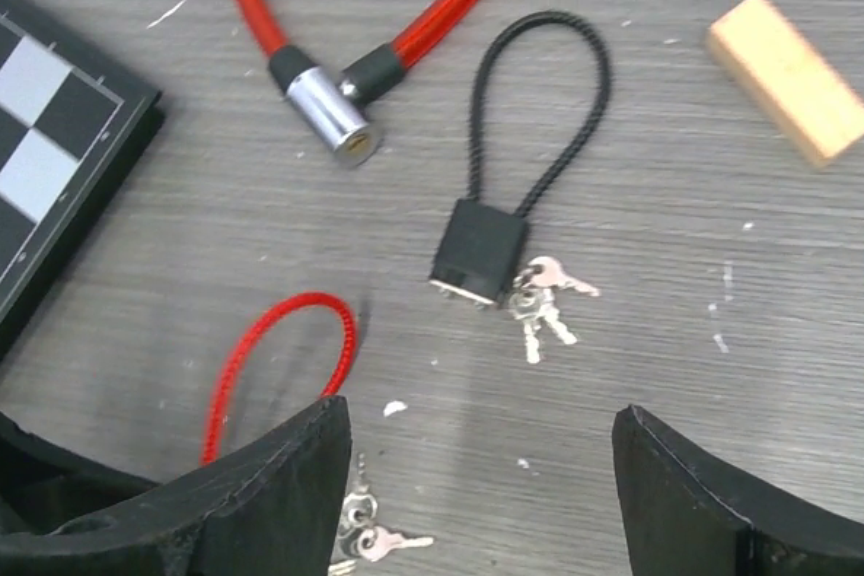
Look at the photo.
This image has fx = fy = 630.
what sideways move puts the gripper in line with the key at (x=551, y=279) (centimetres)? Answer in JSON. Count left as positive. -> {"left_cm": -2.8}
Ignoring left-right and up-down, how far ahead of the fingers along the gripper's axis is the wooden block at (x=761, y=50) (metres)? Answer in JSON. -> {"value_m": 0.177}
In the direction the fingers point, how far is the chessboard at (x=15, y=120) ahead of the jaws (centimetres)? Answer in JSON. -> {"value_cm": 20.1}
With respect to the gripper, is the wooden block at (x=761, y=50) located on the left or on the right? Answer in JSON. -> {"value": "right"}
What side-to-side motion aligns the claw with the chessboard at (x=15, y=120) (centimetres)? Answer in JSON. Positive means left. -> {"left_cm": 23.5}
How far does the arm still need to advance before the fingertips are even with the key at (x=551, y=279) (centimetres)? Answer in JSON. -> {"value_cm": 11.5}
